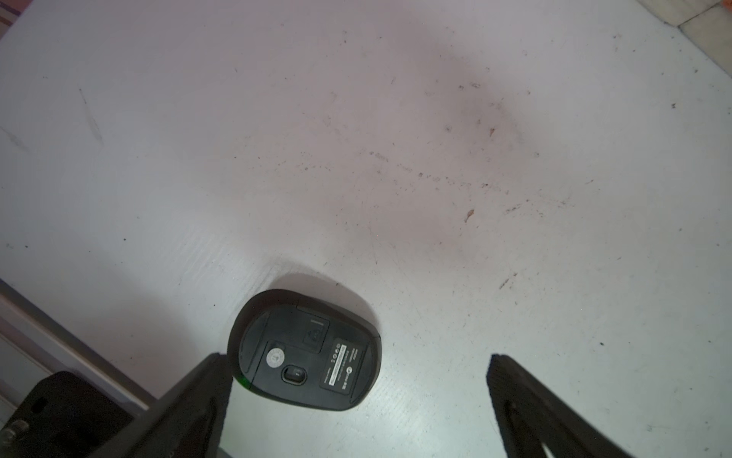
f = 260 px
Query: How far forward of the tool tip is the black mouse, along the tool axis? Answer in a sentence.
Result: In the pointing direction, the distance still to close between the jaws and the black mouse is 4 cm.
Query: Lateral shift needed to align the end effector with the black mouse? Answer in a sentence.
Result: The horizontal offset in the image from the tool tip to the black mouse is 4 cm left.
